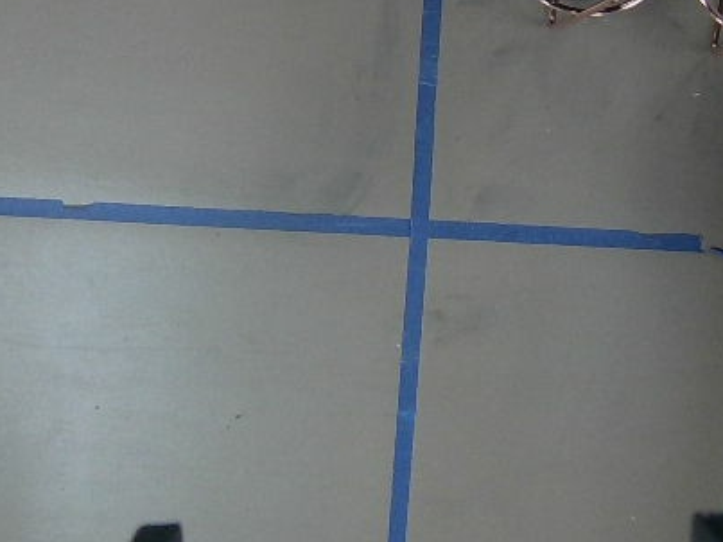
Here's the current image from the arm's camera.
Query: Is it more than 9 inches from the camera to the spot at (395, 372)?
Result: yes
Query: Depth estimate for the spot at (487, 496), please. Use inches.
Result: about 18.6 inches
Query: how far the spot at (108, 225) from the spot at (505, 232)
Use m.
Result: about 0.212 metres
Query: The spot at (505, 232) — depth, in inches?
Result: about 17.5 inches
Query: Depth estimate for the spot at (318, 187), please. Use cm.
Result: about 44.1 centimetres
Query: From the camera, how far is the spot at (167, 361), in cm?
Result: about 45.7 centimetres
